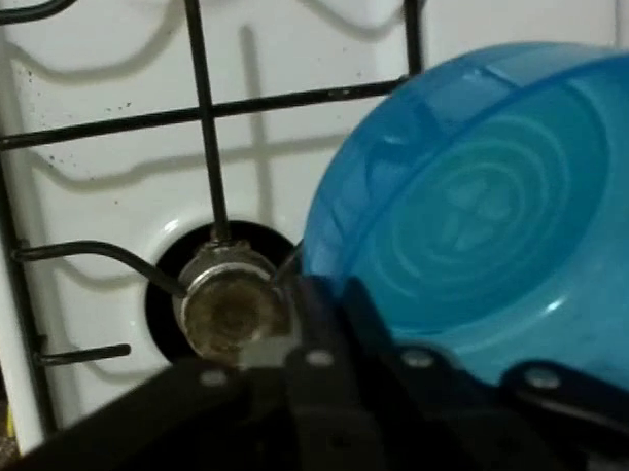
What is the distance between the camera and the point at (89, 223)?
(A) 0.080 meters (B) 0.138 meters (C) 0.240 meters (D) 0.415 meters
(D)
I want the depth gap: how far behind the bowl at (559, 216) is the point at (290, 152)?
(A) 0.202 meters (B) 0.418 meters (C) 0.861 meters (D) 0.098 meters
(A)
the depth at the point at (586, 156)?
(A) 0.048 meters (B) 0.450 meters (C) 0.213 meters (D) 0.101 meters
(C)
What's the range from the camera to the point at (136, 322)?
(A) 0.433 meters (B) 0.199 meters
(A)
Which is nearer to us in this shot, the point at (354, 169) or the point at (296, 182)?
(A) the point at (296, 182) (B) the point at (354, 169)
(B)
